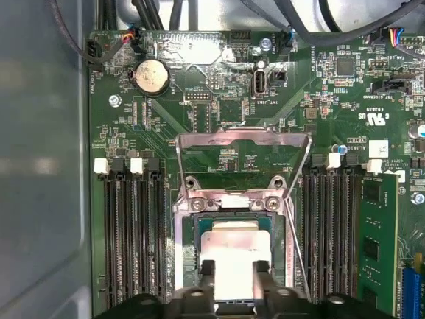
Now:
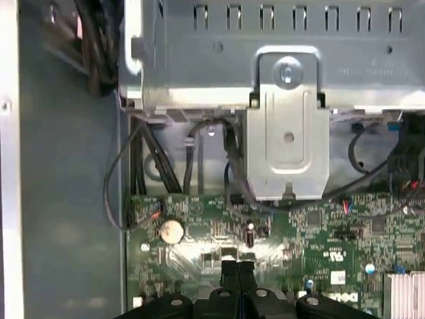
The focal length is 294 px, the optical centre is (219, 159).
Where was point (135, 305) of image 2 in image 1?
[97, 169]
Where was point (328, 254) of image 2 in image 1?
[365, 116]
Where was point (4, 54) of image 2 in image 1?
out of view
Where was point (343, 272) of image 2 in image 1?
[386, 141]
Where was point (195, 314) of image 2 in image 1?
on the gripper
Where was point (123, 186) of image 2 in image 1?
[85, 14]
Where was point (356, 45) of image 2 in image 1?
out of view
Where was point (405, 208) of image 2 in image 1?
out of view
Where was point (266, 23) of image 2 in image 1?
out of view
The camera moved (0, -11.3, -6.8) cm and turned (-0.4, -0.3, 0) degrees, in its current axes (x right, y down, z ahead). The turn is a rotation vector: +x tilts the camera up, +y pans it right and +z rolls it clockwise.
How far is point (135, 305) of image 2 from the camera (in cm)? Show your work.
In image 1: (97, 169)
Lens distortion: small
Without the rotation = (97, 169) rotated by (0.4, 0.3, 0) degrees = (99, 167)
Disparity in y = 167 - 305 = -138 px
Pixels from centre = 167 - 159 = 8 px
Depth = (focal length × move down - pixels from centre × move ahead) / disparity = (294 × (-11.3) - 8 × (-6.8)) / (-138) = (-3322.2 - (-54.4)) / (-138) = -3267.8 / (-138) = 23.7 cm
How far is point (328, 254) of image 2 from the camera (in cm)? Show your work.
In image 1: (365, 116)
Lens distortion: small
Without the rotation = (365, 116) rotated by (0.4, 0.3, 0) degrees = (367, 114)
Disparity in y = 114 - 254 = -140 px
Pixels from centre = 114 - 159 = -45 px
Depth = (focal length × move down - pixels from centre × move ahead) / disparity = (294 × (-11.3) - (-45) × (-6.8)) / (-140) = (-3322.2 - 306) / (-140) = -3628.2 / (-140) = 25.9 cm
